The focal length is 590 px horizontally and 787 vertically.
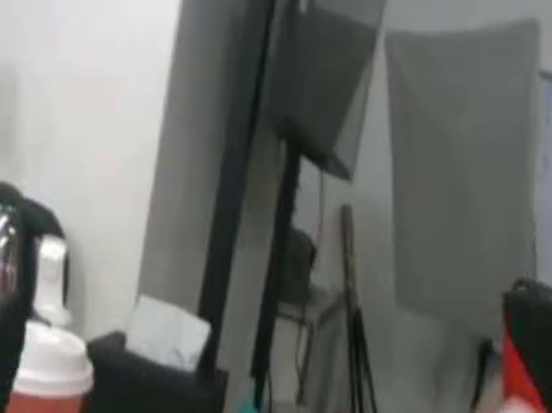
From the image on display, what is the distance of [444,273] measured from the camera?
2034mm

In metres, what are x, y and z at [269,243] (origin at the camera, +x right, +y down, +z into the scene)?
(-0.021, 0.075, 1.569)

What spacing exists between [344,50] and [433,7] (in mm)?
2459

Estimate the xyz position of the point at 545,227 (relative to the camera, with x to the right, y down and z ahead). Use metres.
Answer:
(1.252, 0.078, 2.903)

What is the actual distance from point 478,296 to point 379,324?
5.784 ft

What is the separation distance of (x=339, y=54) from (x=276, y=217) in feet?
1.563

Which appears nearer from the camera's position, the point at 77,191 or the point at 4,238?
the point at 4,238

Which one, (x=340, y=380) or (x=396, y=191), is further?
(x=340, y=380)

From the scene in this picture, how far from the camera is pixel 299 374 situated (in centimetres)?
209.0

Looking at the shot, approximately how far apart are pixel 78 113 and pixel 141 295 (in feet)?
0.855

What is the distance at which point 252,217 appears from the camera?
1.324 m

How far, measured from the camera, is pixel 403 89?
6.247 feet

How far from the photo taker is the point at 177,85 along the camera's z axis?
99.9cm

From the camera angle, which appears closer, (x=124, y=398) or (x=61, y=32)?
(x=124, y=398)

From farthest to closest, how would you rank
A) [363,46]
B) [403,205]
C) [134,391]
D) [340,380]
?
[340,380] > [403,205] > [363,46] > [134,391]

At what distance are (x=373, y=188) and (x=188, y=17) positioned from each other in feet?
8.597

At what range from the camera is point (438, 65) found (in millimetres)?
1827

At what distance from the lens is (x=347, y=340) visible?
3389 millimetres

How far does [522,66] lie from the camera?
1.657m

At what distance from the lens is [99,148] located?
0.995 m

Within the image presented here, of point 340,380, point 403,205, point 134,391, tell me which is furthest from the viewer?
point 340,380

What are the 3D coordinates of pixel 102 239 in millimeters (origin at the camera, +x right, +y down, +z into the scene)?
(-300, 43, 994)

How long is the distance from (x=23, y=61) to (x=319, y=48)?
522 mm
